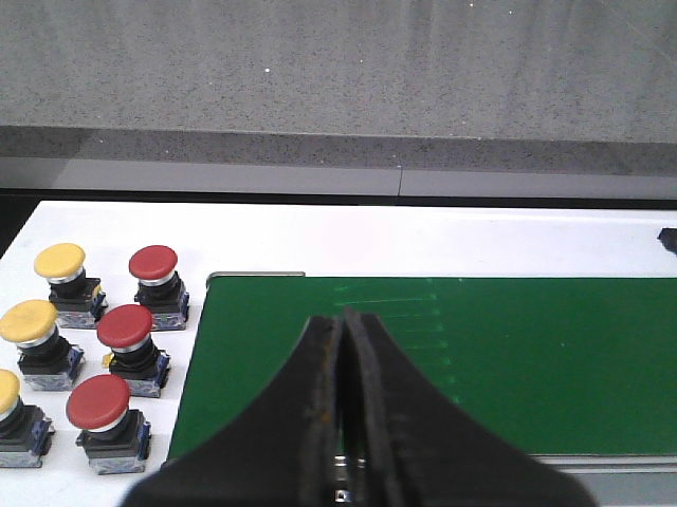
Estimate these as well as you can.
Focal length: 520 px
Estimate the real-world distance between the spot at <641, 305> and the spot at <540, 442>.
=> My estimate is 158 mm.
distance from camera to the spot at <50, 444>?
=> Looks like 389 mm.
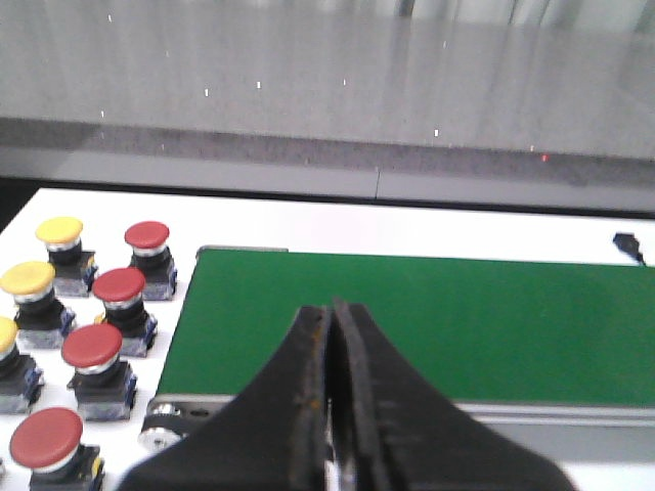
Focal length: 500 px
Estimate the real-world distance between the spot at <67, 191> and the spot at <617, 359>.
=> My estimate is 602 mm.
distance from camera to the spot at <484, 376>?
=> Looks like 350 mm.
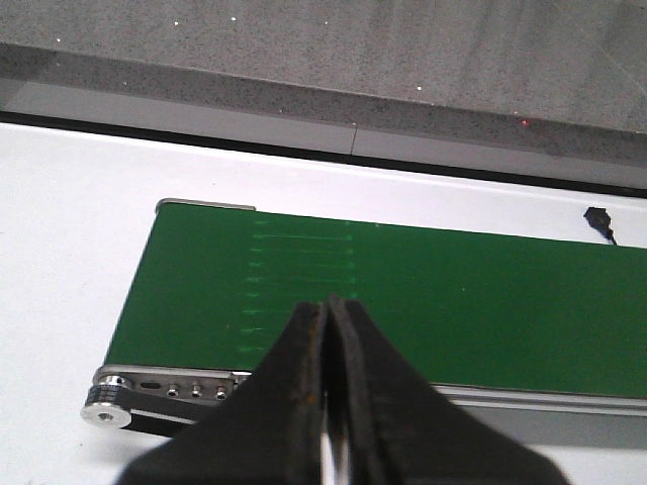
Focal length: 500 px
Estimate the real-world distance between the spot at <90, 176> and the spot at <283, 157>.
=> My estimate is 213 mm.
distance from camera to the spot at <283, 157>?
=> Looks like 604 mm.
